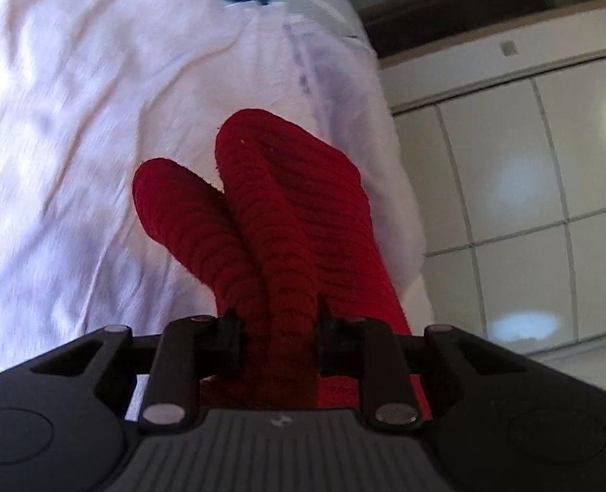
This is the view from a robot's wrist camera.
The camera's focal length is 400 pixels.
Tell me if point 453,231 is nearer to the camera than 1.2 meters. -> nope
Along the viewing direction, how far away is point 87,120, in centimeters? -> 25.6
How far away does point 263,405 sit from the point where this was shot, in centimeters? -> 11.1
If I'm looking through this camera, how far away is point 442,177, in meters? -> 2.196
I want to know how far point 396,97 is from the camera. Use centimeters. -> 213.5
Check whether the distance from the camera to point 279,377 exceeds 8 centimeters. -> yep
